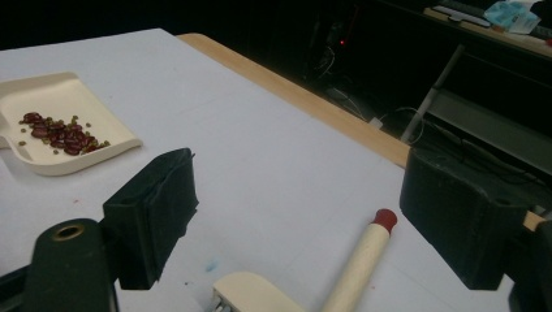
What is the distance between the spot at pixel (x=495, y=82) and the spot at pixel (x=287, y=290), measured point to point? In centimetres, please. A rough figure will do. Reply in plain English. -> The segment joining the spot at pixel (x=495, y=82) and the spot at pixel (x=287, y=290) has a length of 150 centimetres.
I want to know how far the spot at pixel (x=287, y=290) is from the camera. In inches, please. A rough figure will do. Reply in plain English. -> The camera sees the spot at pixel (x=287, y=290) at a depth of 9 inches.
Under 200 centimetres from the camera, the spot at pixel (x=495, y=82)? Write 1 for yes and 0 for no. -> 1
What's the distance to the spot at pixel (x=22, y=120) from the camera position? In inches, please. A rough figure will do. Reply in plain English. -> The range from the camera to the spot at pixel (x=22, y=120) is 12 inches.
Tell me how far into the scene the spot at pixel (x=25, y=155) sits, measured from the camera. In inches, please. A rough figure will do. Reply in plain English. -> In camera coordinates, the spot at pixel (x=25, y=155) has a depth of 11 inches.
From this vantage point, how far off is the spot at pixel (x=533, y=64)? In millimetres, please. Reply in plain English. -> Measured from the camera, the spot at pixel (x=533, y=64) is 785 millimetres away.
